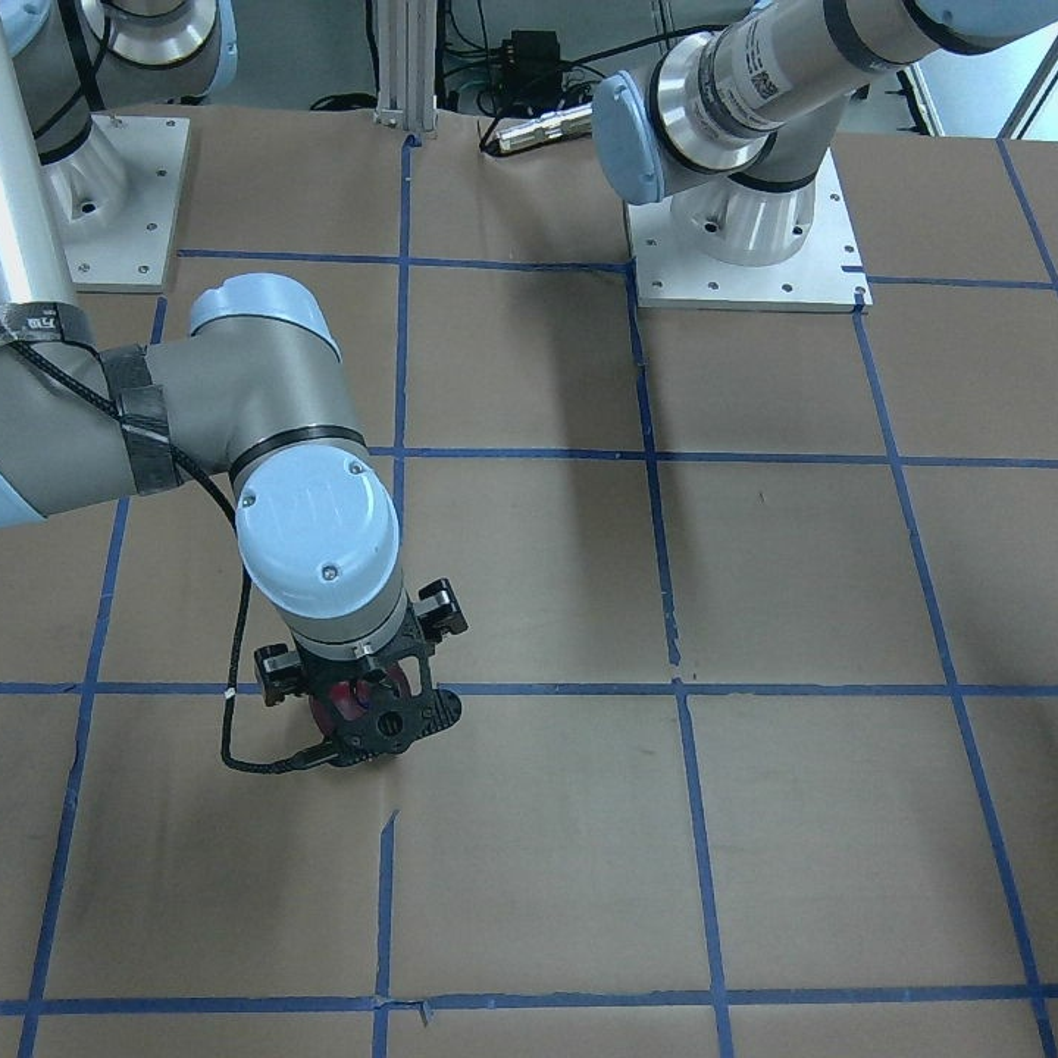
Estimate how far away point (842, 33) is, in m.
0.683
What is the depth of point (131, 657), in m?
0.859
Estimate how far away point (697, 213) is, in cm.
109.0
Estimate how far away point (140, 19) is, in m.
0.855
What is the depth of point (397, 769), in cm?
81.7
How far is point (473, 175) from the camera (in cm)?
116.0
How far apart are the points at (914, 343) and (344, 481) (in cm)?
80.0
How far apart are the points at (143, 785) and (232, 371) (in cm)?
41.2
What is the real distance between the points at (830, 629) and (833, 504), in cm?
13.3
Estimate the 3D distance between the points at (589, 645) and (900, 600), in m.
0.287
